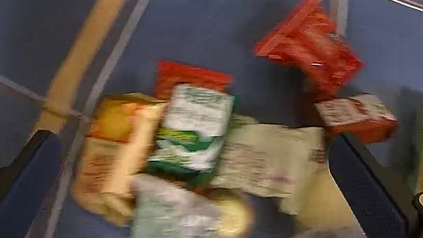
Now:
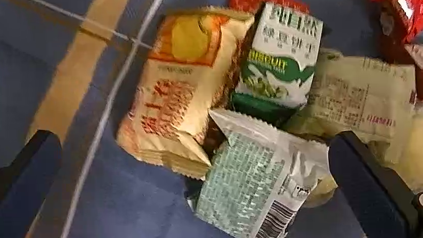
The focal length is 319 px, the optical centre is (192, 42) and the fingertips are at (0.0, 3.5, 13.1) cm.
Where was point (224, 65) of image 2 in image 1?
[143, 140]
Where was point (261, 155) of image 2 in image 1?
[165, 210]
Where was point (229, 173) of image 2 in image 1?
[146, 222]
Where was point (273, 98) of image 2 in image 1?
[183, 164]
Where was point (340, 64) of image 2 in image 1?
[245, 131]
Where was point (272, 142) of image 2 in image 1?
[175, 200]
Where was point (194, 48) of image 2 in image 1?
[118, 128]
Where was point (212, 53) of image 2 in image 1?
[131, 132]
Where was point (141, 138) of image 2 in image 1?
[86, 195]
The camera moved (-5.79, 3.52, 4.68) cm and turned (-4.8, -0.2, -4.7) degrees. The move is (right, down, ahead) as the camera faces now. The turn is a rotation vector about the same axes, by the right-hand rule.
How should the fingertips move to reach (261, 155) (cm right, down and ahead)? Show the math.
Match in image 1: (165, 210)
Lens distortion: too large to triangulate
Estimated depth ≈ 14.1 cm
Right of the camera ≈ 3.2 cm
Down from the camera ≈ 5.3 cm
Offset = (right, down, depth) − fingertips = (3.2, 5.3, 14.1) − (0.0, 3.5, 13.1) = (3.2, 1.8, 1.0) cm
Would the fingertips close on that exact spot? no
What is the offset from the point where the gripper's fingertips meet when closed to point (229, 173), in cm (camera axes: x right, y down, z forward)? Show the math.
Match in image 1: (146, 222)
Lens distortion: too large to triangulate
Estimated depth ≈ 14.6 cm
Right of the camera ≈ 1.8 cm
Down from the camera ≈ 6.4 cm
Offset = (right, down, depth) − fingertips = (1.8, 6.4, 14.6) − (0.0, 3.5, 13.1) = (1.8, 2.9, 1.5) cm
Would the fingertips close on that exact spot? no
